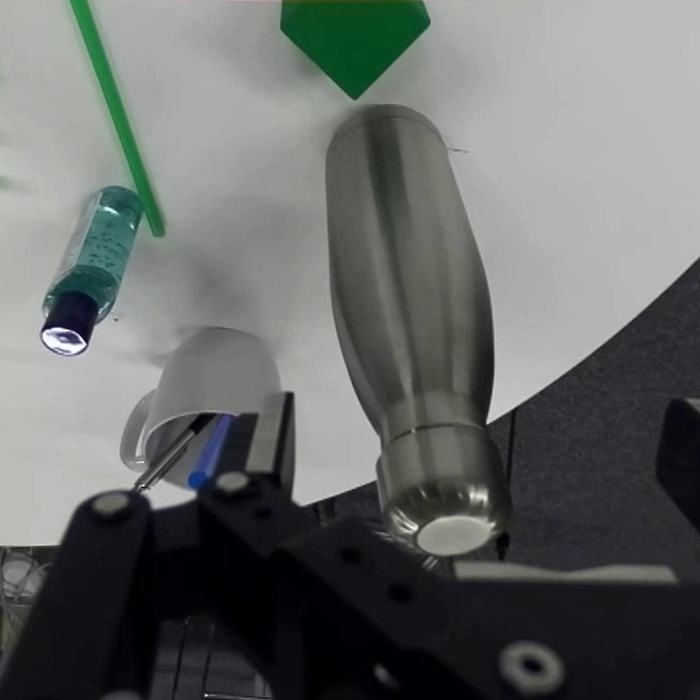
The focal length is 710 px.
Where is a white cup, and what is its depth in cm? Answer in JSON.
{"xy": [223, 374], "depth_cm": 49.1}
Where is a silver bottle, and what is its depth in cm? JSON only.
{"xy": [409, 283], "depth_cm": 27.0}
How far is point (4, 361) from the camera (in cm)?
55.2
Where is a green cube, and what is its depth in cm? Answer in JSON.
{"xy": [356, 40], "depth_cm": 34.7}
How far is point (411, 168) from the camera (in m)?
0.340
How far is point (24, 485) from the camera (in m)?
0.666
